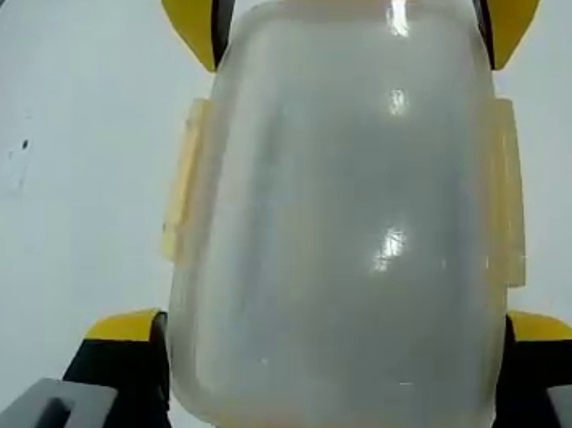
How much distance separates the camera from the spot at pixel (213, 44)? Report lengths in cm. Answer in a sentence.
The depth of the spot at pixel (213, 44) is 11.7 centimeters.
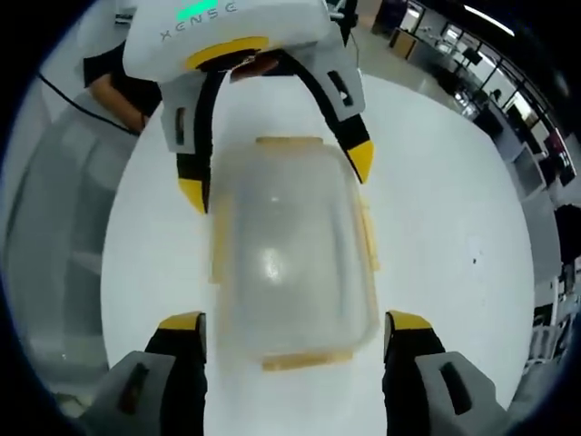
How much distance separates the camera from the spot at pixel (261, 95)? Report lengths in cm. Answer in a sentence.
The depth of the spot at pixel (261, 95) is 28.8 centimeters.
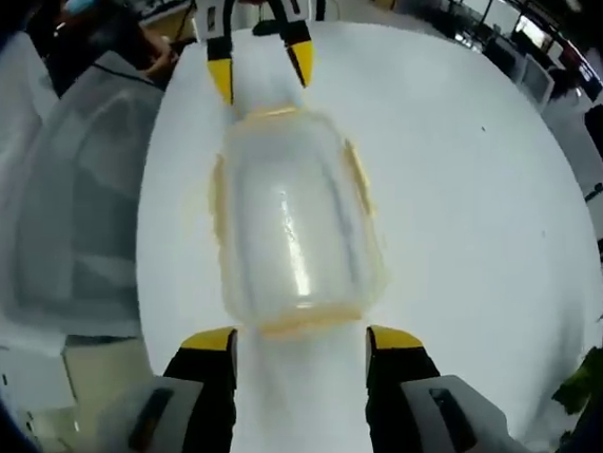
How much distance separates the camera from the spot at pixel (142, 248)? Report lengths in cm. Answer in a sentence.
The depth of the spot at pixel (142, 248) is 21.8 centimeters.
